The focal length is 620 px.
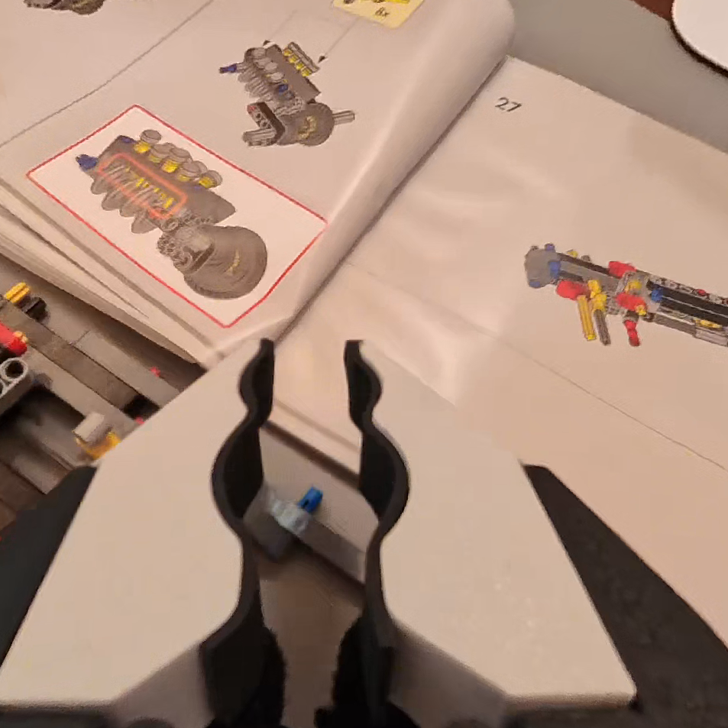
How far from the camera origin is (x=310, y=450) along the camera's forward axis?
192 mm

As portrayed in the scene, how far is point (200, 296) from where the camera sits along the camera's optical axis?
0.199 metres

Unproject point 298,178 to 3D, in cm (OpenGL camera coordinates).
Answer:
(-2.4, 6.4, -21.9)

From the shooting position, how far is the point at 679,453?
20.2cm

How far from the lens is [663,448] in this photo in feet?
0.663

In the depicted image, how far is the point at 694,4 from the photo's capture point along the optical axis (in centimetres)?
30.3

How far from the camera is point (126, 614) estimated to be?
6.8 centimetres

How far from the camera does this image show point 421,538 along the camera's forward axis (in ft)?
0.267

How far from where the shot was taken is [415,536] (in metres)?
0.082

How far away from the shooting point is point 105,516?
8.2 cm
